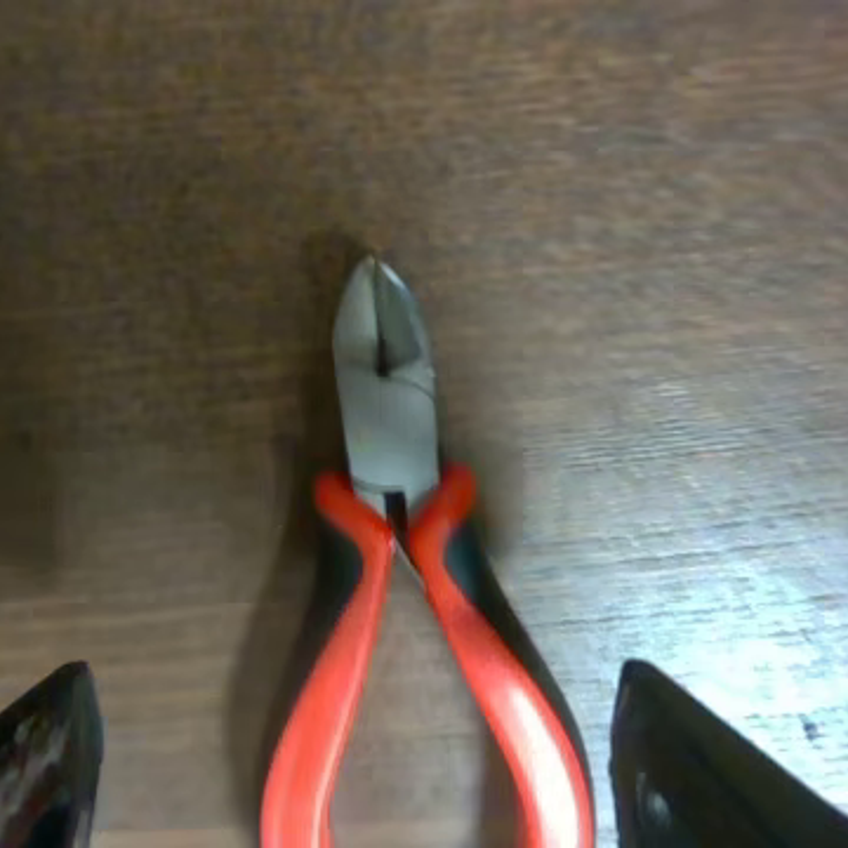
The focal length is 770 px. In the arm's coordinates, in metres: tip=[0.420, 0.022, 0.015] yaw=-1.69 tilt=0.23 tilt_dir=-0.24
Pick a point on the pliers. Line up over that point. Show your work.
Pliers: pixel (396, 505)
Going straight down, the gripper lands at: (361, 641)
Gap right in the picture: about 0.006 m
Gap up in the picture: about 0.020 m
Picture right, in the arm's axes = (cos(yaw), sin(yaw)) = (cos(-1.69), sin(-1.69)) = (-0.119, -0.993)
Picture up, in the arm's axes = (-sin(yaw), cos(yaw)) = (0.993, -0.119)
Move = gap right * picture right + gap up * picture up = 0.006 * (-0.119, -0.993) + 0.020 * (0.993, -0.119) = (0.019, -0.008) m
Target = tip + move = (0.420, 0.022) + (0.019, -0.008) = (0.439, 0.014) m
Distance to move = sqrt(0.019^2 + (-0.008)^2) = 0.021 m
Lined up before the move (within 0.02 m)? 0.021 >= 0.02, so no
